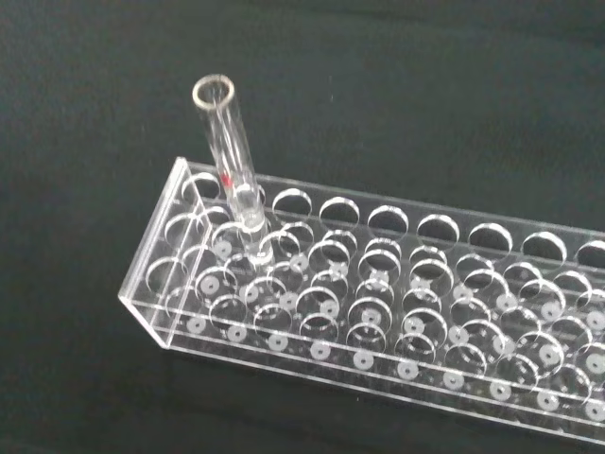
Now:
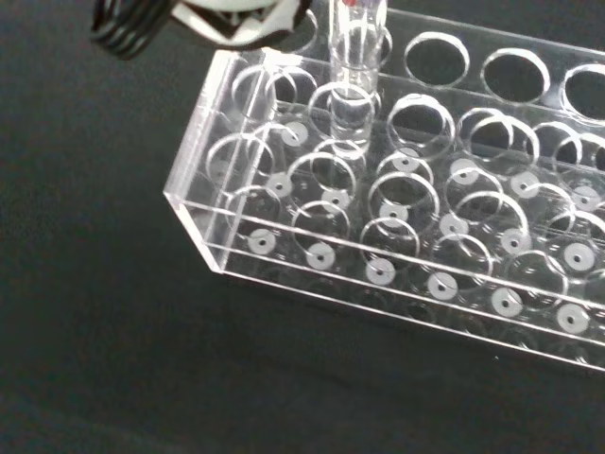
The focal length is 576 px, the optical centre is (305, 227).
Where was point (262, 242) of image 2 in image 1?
[197, 325]
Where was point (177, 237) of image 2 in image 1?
[137, 324]
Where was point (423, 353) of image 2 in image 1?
[307, 400]
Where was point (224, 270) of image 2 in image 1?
[170, 346]
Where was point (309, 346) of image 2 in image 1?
[228, 398]
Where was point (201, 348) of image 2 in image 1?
[152, 403]
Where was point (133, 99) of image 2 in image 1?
[111, 226]
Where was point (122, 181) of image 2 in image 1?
[100, 285]
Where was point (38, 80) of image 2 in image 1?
[44, 215]
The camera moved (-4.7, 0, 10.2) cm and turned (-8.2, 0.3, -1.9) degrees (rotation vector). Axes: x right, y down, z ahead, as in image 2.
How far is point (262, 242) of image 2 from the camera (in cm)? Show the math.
Match in image 1: (197, 325)
Lens distortion: small
Without the rotation = (197, 325) rotated by (8.2, -0.3, 1.9) degrees = (194, 238)
Disparity in x = 194 - 262 = -68 px
Pixels from centre = 194 - 305 = -111 px
Depth = (focal length · move right - pixels from centre · move ahead) / disparity = (576 · (-4.7) - (-111) · 10.2) / (-68) = (-2707.2 - (-1132.2)) / (-68) = -1575 / (-68) = 23.2 cm
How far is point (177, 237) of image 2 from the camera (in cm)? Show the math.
Match in image 1: (137, 324)
Lens distortion: small
Without the rotation = (137, 324) rotated by (8.2, -0.3, 1.9) degrees = (134, 235)
Disparity in x = 134 - 177 = -43 px
Pixels from centre = 134 - 305 = -171 px
Depth = (focal length · move right - pixels from centre · move ahead) / disparity = (576 · (-4.7) - (-171) · 10.2) / (-43) = (-2707.2 - (-1744.2)) / (-43) = -963 / (-43) = 22.4 cm
